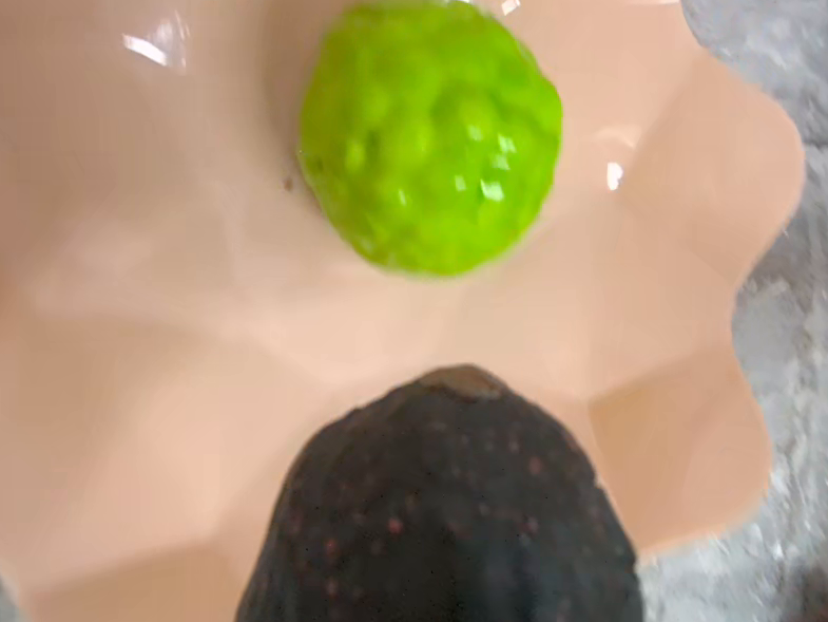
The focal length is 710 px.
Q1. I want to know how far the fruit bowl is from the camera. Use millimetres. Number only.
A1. 169

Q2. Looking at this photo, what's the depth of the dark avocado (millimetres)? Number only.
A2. 75

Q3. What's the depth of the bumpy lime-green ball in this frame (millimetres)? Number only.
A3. 159

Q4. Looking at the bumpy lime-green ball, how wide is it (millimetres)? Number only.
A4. 70

